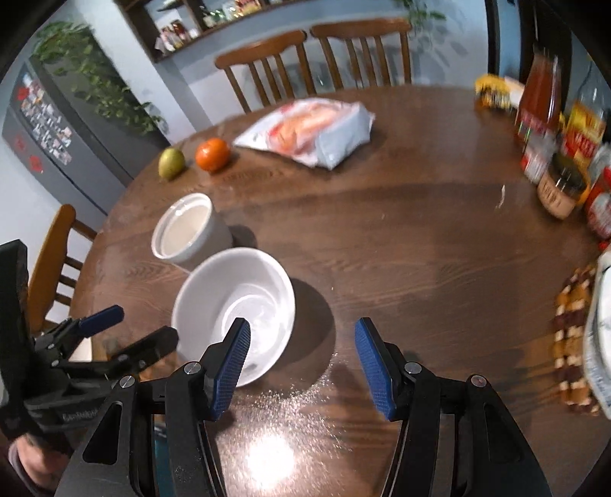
| range to the spot at (x=154, y=246) | 0.22 m. |
| distance from the spot at (x=301, y=396) to the spot at (x=200, y=185) | 0.36 m. |
| range to the spot at (x=301, y=396) | 0.17 m. |
| viewer distance to the spot at (x=443, y=366) | 0.15 m. |
